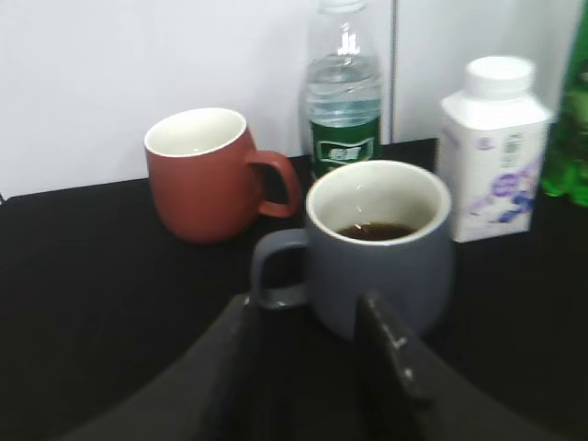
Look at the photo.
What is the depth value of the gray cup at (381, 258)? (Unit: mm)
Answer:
Roughly 223 millimetres from the viewpoint.
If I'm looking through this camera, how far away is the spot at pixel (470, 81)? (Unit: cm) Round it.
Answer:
Looks like 29 centimetres.
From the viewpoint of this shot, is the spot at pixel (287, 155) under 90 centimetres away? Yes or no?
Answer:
yes
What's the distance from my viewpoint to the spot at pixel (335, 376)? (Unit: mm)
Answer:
Looks like 251 millimetres.
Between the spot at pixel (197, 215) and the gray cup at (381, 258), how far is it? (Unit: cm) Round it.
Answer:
Approximately 16 centimetres.
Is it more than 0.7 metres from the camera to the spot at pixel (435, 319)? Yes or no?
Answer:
no
